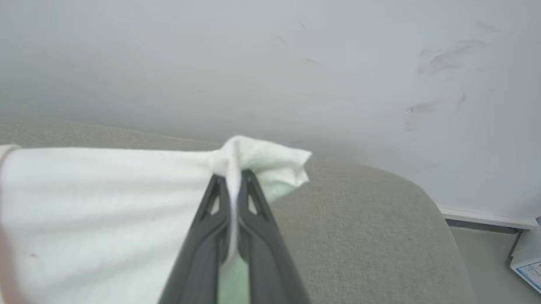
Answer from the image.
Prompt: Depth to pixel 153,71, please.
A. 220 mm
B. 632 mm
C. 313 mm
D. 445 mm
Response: D

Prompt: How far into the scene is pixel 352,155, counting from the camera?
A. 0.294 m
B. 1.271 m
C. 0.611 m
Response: C

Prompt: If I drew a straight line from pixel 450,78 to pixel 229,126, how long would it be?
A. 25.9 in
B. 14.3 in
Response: B

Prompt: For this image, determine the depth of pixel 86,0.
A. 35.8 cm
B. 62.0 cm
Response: A

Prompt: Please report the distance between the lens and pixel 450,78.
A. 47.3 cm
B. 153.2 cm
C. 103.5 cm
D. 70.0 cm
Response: A

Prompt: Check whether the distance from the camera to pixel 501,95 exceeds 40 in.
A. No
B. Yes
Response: A

